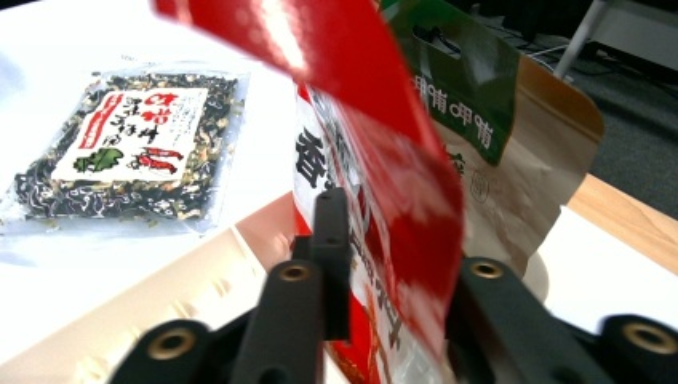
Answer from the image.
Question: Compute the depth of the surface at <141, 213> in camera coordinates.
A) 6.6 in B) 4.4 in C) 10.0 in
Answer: C

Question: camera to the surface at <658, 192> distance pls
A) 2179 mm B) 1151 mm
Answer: B

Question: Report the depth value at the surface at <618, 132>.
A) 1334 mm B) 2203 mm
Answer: A

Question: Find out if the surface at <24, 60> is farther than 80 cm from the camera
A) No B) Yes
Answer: A

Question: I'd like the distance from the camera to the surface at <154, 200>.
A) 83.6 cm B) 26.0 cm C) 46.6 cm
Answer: B

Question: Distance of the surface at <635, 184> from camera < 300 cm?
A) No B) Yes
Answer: B

